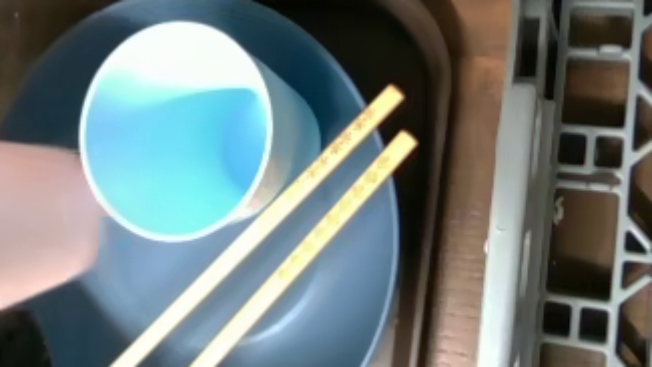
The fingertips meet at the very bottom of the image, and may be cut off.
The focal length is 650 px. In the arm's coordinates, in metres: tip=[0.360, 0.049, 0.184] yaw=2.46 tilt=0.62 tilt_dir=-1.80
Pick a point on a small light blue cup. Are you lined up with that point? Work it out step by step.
Small light blue cup: at (197, 127)
Where the gripper would land, going straight down: (486, 260)
Error right in the picture ~ -0.121 m
Error up in the picture ~ 0.057 m
Picture right, in the arm's axes = (cos(yaw), sin(yaw)) = (cos(2.46), sin(2.46)) = (-0.777, 0.630)
Picture up, in the arm's axes = (-sin(yaw), cos(yaw)) = (-0.630, -0.777)
Move = error right * picture right + error up * picture up = -0.121 * (-0.777, 0.630) + 0.057 * (-0.630, -0.777) = (0.058, -0.121) m
Goal = tip + move = (0.360, 0.049) + (0.058, -0.121) = (0.418, -0.072) m
Length of the move = sqrt(0.058**2 + (-0.121)**2) = 0.134 m
Lined up (within 0.02 m)? 0.134 >= 0.02, so no
